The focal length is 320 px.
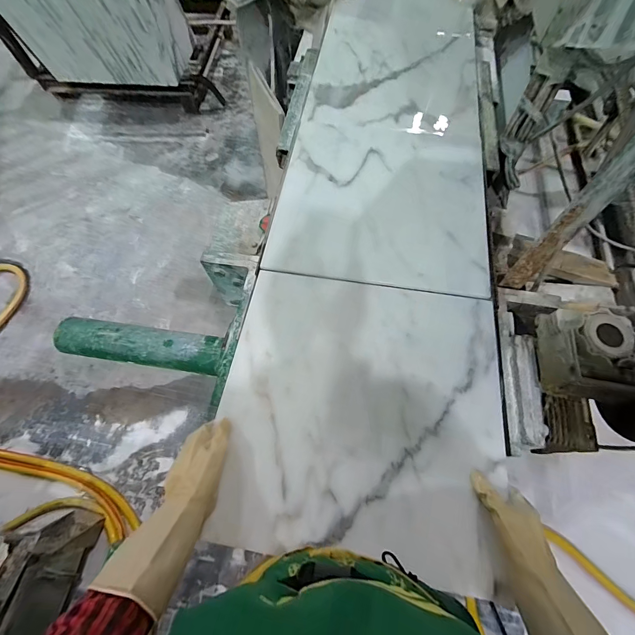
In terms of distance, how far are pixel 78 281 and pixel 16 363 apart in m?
0.417

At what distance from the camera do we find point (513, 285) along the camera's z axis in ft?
2.339

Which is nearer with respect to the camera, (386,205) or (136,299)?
(386,205)

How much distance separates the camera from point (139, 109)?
6.403ft

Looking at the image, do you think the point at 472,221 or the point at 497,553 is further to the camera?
the point at 472,221

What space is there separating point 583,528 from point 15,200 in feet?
9.514

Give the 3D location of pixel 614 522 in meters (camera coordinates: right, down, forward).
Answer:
(1.042, 0.721, 1.137)

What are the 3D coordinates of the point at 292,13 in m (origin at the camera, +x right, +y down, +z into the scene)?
(-0.099, -1.201, 1.278)

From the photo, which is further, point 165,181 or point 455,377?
point 165,181

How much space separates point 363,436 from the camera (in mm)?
505

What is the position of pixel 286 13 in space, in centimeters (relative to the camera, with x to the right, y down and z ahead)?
(-12.2, -120.9, 128.7)

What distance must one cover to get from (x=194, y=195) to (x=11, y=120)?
53.47 inches

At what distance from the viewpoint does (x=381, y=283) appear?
0.637 meters

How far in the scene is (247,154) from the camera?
6.097 feet

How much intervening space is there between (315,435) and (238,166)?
170.2 centimetres

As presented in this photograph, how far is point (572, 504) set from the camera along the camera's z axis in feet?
4.026

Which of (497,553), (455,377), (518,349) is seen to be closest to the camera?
(497,553)

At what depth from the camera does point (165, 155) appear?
1.866 metres

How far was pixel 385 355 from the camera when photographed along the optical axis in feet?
1.856

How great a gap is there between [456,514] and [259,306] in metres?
0.456

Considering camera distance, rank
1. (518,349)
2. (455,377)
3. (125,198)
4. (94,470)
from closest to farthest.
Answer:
(455,377), (518,349), (94,470), (125,198)

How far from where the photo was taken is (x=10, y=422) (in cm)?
124.9

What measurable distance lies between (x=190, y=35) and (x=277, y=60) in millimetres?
929
